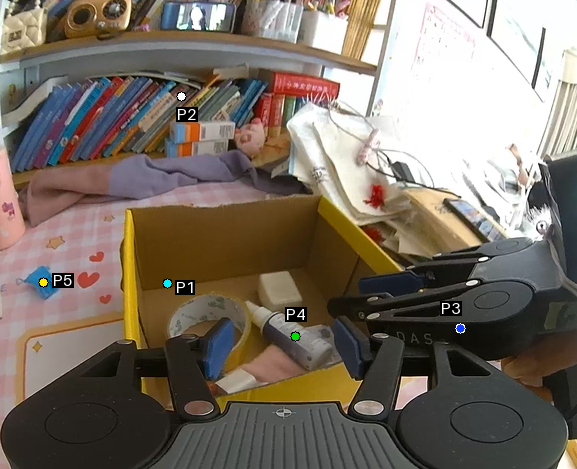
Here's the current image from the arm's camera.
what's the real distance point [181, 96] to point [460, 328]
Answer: 67.3 centimeters
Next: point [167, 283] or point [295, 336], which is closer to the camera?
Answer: Point [295, 336]
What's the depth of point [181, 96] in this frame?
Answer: 57.8 centimeters
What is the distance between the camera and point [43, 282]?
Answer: 26.2 centimeters
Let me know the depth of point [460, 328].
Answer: 10.1 centimeters
